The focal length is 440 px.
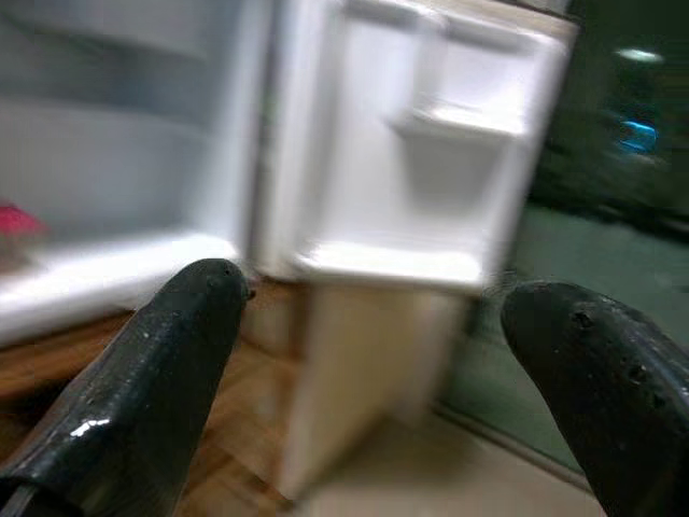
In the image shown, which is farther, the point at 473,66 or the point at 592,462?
the point at 473,66

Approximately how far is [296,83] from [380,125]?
4.74 inches

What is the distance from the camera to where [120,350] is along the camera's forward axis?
0.207 feet

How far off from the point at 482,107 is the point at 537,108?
3.00 inches

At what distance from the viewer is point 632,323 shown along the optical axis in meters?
0.067

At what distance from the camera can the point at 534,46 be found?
547mm

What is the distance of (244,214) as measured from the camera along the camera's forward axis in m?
0.659

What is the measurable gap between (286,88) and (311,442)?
0.679 meters

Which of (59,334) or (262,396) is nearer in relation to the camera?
(59,334)

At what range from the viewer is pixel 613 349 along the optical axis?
0.215ft

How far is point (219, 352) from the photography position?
0.079m

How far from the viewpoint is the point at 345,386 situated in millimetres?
895

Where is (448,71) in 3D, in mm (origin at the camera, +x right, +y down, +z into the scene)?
(130, -226, 545)

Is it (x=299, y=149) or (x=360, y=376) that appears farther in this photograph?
(x=360, y=376)

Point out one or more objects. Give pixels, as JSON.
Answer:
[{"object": "pale inner shelf", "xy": [109, 270]}, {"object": "open door", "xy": [432, 183]}]

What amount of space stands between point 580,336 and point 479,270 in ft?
1.889

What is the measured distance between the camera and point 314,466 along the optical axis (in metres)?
0.919

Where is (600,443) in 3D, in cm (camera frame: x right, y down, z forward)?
(4.3, 3.2, 7.3)
